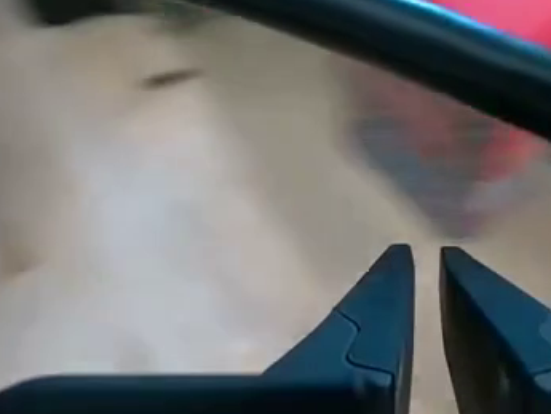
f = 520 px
Prompt: If I'm looking through this camera, how far away is the surface at <337, 195> in mm?
Response: 355

Prompt: Any idea how far the surface at <211, 109> is from the surface at <149, 98> in mm?
Response: 51

Prompt: In this picture, how far from the camera is the surface at <142, 267> in mm?
Response: 345

Prompt: Find the depth of the surface at <136, 77>. (in mm)
Response: 433

Prompt: Along the viewing direction, how far away is the surface at <149, 98> in mm?
Response: 420

Prompt: What's the range from the camera to the surface at <106, 91> in mm?
Response: 428

Prompt: When you look at this picture and think about how far things are from the camera, which would you say is nearer, the surface at <29, 342> or the surface at <211, 109>?
Response: surface at <29, 342>

